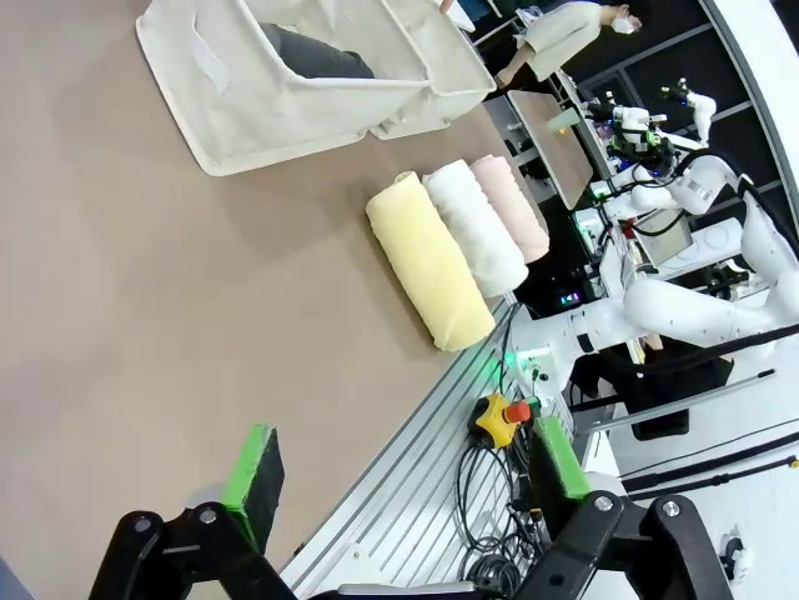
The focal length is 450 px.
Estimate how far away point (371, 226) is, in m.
0.549
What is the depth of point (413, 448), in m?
0.692
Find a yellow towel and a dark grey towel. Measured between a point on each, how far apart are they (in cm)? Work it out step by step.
Yellow towel: at (422, 253), depth ≈ 51.8 cm
Dark grey towel: at (308, 56), depth ≈ 43.5 cm
Offset across the image ≈ 24.4 cm
Depth offset = 51.8 - 43.5 = 8.3 cm
Distance = √(offset across the image² + depth offset²) = √(24.4² + 8.3²) = 25.8 cm
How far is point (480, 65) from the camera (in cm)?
75.8
